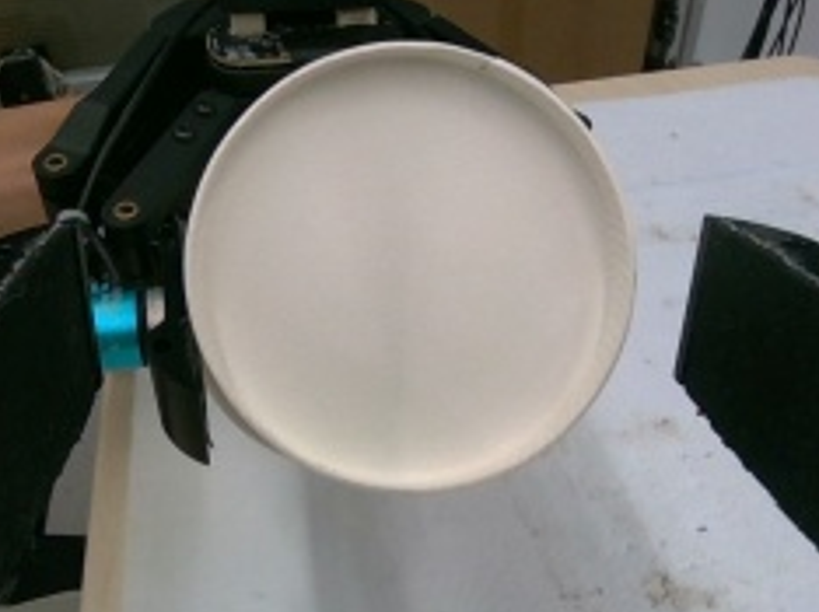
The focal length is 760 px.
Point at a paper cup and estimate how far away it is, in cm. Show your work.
Location: (407, 243)
Edges: (187, 265), (631, 265)
Apparent span = 631 - 187 = 444 px
True span ≈ 6.0 cm
Depth = focal length · true span / apparent span = 760 · 6.0 / 444 = 10.3 cm
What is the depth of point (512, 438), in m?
0.107
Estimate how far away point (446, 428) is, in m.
0.108
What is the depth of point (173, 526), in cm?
27.6
